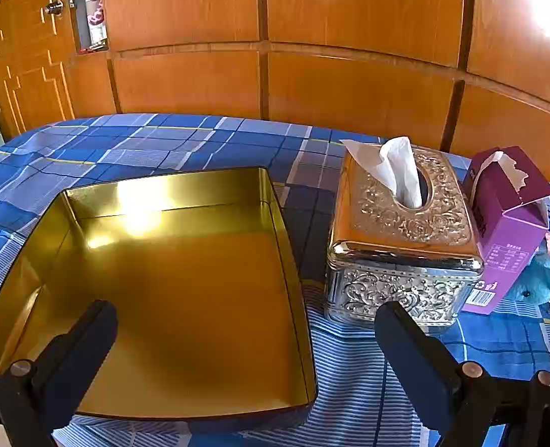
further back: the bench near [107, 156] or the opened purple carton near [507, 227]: The bench.
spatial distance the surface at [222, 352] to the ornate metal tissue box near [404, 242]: 6.6 inches.
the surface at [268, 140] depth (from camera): 20.9 inches.
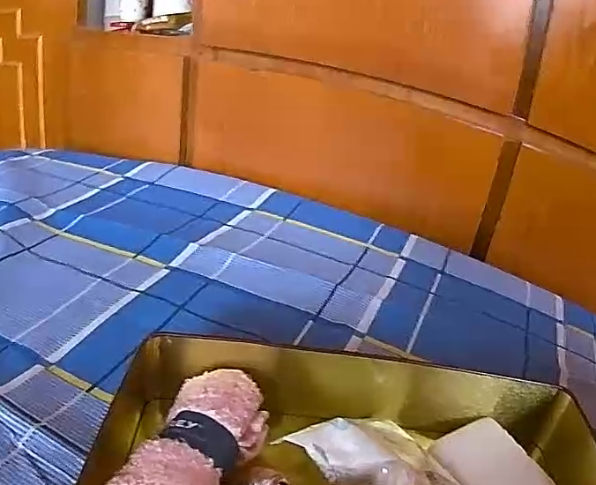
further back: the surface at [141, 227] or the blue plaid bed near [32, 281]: The surface at [141, 227].
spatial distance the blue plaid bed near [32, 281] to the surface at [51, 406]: 6.2 inches.
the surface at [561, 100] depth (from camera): 20.2 inches.
